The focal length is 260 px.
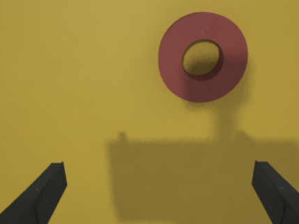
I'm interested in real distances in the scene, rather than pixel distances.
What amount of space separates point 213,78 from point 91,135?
0.123m

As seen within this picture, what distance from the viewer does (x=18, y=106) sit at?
0.238m

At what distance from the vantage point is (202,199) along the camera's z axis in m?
0.272

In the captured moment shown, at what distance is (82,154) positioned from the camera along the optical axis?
25.5cm

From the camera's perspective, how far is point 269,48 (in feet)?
0.689

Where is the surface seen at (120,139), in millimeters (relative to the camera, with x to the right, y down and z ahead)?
(-27, 26, 247)

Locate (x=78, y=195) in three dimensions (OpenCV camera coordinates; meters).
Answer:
(-0.075, 0.088, 0.275)

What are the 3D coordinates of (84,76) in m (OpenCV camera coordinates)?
(-0.056, -0.030, 0.225)

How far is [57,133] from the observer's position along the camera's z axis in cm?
24.7

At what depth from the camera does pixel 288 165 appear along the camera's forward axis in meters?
0.251

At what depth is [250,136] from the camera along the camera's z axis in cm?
24.1

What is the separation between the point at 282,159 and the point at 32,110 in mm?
241

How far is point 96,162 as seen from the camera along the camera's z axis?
0.258 m

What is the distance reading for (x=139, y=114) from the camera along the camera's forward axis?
0.237 m

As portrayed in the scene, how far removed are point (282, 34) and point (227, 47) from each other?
0.052m
